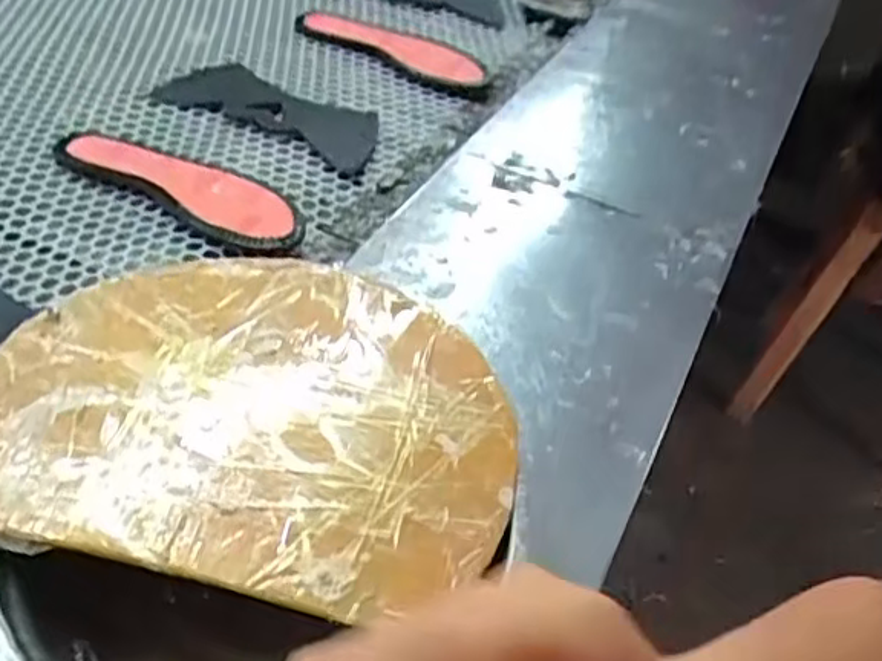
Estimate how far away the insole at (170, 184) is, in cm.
65.7
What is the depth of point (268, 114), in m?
0.745
